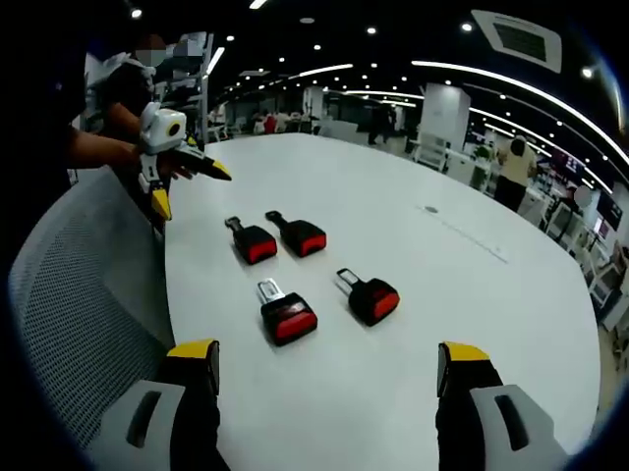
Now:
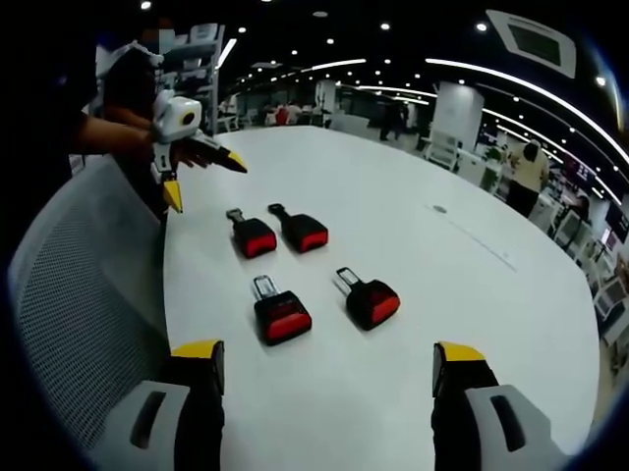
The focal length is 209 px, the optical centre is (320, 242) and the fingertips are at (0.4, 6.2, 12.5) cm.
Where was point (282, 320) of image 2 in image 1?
[289, 321]
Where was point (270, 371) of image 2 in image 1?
[277, 372]
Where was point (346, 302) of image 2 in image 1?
[348, 301]
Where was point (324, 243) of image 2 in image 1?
[323, 247]
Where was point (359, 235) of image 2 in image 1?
[355, 238]
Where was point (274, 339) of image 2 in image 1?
[282, 339]
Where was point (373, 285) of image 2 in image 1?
[373, 283]
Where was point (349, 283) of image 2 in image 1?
[350, 282]
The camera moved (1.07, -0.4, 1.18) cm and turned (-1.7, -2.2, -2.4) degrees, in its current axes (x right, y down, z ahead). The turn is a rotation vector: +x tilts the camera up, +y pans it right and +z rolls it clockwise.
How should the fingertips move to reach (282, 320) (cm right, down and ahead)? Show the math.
Same point in image 1: (289, 321)
Lens distortion: too large to triangulate
Estimated depth ≈ 19.4 cm
Right of the camera ≈ -3.8 cm
Down from the camera ≈ 7.7 cm
From the fingertips = (right, down, depth) − fingertips = (-3.8, 7.7, 19.4) − (0.4, 6.2, 12.5) = (-4.2, 1.5, 6.9) cm
Between the fingers? no
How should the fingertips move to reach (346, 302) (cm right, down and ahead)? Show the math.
Same point in image 1: (348, 301)
Lens distortion: small
Without the rotation = (348, 301) rotated by (1.7, 2.2, 2.4) degrees = (354, 296)
Shift in x = 354 − 346 = 8 px, too small to triangulate
Estimated depth ≈ 23.8 cm
Right of the camera ≈ 3.1 cm
Down from the camera ≈ 7.1 cm
From the fingertips = (right, down, depth) − fingertips = (3.1, 7.1, 23.8) − (0.4, 6.2, 12.5) = (2.7, 0.9, 11.3) cm
Between the fingers? no
